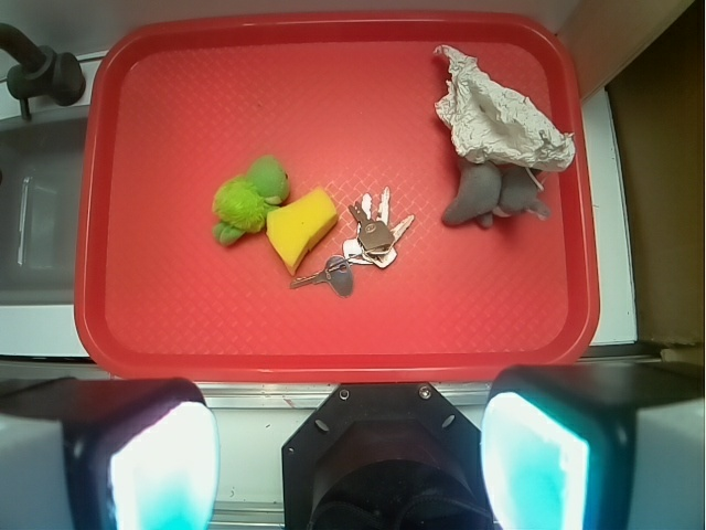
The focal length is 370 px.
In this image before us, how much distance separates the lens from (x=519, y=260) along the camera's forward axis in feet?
0.966

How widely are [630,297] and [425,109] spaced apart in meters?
0.242

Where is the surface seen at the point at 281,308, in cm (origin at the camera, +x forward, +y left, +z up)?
(28.9, 4.2, -3.0)

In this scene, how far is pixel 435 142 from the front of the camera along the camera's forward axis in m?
0.303

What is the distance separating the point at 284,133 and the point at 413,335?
199 mm

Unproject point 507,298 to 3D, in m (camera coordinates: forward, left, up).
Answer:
(0.292, -0.140, -0.023)

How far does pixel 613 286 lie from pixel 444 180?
0.177 meters

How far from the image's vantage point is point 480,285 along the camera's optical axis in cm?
29.3

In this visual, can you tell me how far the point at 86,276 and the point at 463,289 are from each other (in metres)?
0.301

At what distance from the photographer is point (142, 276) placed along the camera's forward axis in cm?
29.2

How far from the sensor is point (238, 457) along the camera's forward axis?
0.279 meters

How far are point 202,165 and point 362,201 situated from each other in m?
0.138

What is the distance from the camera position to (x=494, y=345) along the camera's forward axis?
0.943 feet

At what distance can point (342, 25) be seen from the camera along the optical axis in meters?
0.300

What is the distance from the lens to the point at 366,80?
1.018ft

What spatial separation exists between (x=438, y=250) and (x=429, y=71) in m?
0.157

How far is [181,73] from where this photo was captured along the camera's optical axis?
1.022 ft

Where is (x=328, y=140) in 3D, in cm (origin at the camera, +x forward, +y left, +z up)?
(30.6, 0.6, 10.9)
